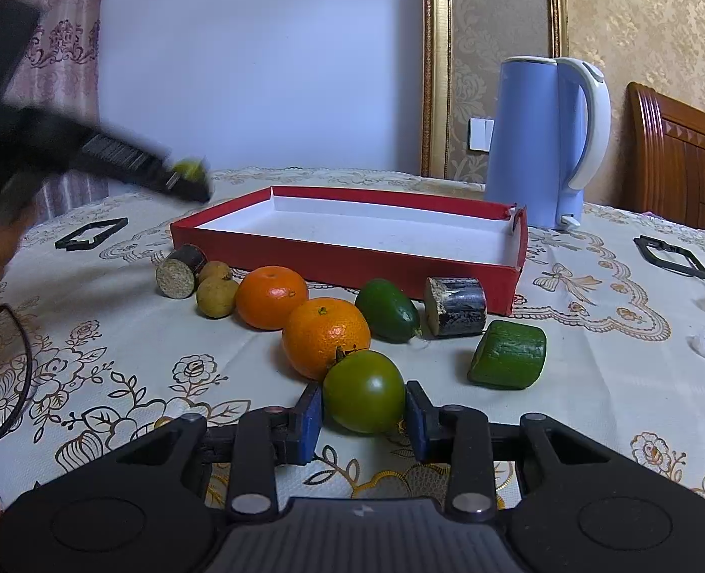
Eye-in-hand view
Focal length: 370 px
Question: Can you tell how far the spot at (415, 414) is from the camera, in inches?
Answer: 4.2 in

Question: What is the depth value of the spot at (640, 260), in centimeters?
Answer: 34.9 cm

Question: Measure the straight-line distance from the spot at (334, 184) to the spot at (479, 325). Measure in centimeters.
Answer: 50.4 cm

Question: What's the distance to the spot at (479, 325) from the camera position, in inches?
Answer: 8.3 in

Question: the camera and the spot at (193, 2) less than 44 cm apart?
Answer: Nope

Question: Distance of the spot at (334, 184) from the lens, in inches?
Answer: 25.9 in

